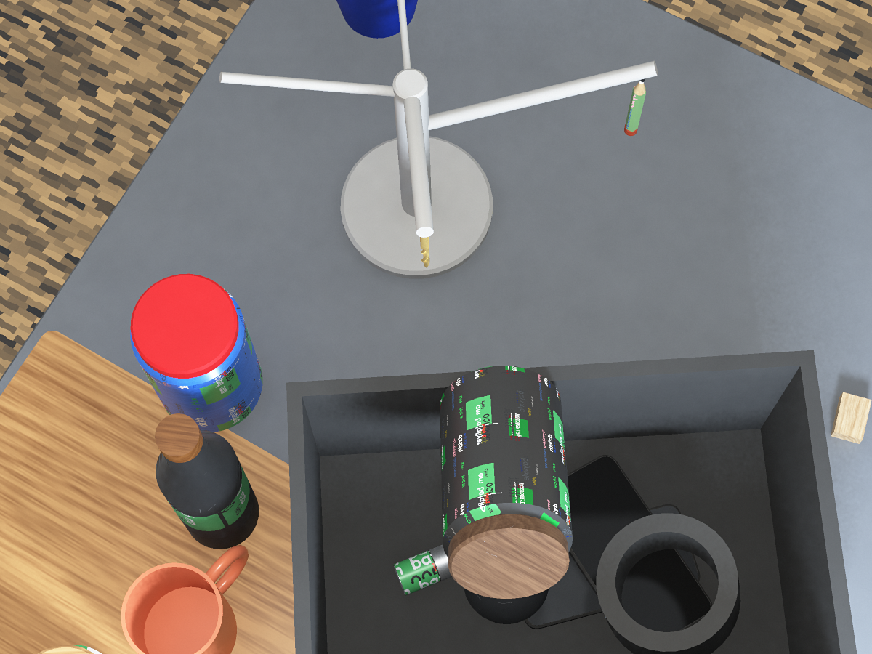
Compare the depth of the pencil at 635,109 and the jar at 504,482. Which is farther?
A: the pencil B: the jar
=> A: the pencil
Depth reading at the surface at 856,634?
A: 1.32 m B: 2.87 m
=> A: 1.32 m
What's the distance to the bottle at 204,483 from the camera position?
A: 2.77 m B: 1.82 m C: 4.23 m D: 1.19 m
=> D: 1.19 m
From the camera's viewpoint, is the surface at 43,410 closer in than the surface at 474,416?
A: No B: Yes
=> A: No
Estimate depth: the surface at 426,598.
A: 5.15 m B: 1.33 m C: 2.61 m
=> B: 1.33 m
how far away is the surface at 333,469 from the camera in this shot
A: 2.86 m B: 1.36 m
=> B: 1.36 m
